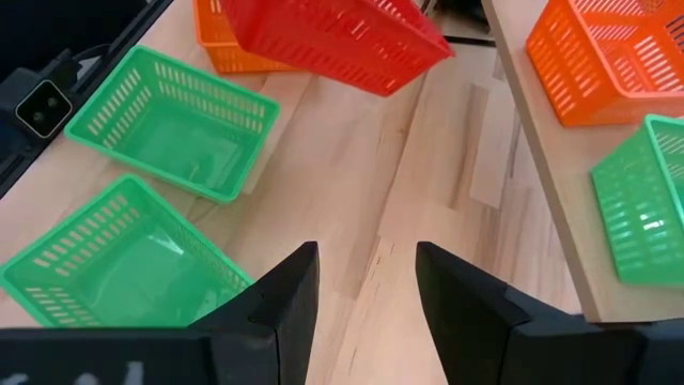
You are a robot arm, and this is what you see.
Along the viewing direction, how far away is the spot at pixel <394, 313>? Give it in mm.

344 millimeters

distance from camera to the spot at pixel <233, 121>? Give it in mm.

375 millimeters

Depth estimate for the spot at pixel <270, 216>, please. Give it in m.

0.353 meters

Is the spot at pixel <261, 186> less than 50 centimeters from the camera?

yes

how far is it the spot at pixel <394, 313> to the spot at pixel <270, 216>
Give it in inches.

6.2 inches

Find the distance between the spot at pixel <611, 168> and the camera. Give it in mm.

247 millimeters

